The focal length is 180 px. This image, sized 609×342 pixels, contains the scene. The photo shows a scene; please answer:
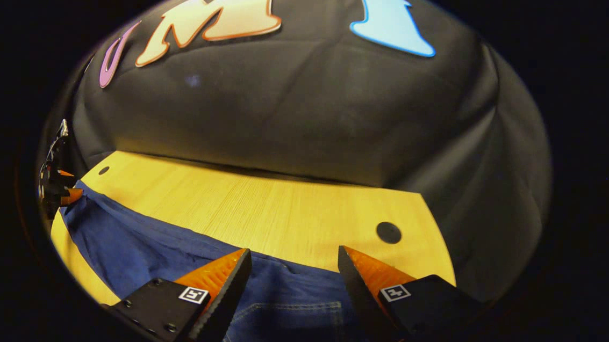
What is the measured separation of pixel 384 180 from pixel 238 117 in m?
0.349

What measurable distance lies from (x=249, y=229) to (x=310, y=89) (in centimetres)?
27.9

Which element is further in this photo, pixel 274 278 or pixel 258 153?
pixel 258 153

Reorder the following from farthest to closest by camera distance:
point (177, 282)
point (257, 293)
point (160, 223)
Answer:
point (160, 223) > point (257, 293) > point (177, 282)

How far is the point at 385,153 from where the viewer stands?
0.330 metres

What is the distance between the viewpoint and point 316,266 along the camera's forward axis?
201mm

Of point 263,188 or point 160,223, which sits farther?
point 263,188

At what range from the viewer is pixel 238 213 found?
0.267 metres

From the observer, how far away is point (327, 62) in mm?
237

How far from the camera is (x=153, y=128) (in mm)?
310

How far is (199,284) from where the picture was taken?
2.64 inches

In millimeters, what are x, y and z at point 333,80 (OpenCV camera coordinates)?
(51, -176, 255)

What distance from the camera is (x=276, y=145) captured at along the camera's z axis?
33.1 cm

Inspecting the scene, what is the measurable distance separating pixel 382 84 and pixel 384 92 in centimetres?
1.8

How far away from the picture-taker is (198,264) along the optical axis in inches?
6.22

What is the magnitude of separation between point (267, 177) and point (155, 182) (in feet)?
0.915

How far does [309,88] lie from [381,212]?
0.966 feet

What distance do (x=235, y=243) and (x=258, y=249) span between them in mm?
36

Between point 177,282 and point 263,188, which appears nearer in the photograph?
point 177,282

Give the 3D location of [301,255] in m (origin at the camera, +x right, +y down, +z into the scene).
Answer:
(-0.002, 0.134, 0.216)

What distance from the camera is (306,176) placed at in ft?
1.222

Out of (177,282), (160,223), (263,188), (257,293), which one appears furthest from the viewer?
(263,188)

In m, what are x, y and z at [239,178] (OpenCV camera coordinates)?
(-0.137, 0.017, 0.349)
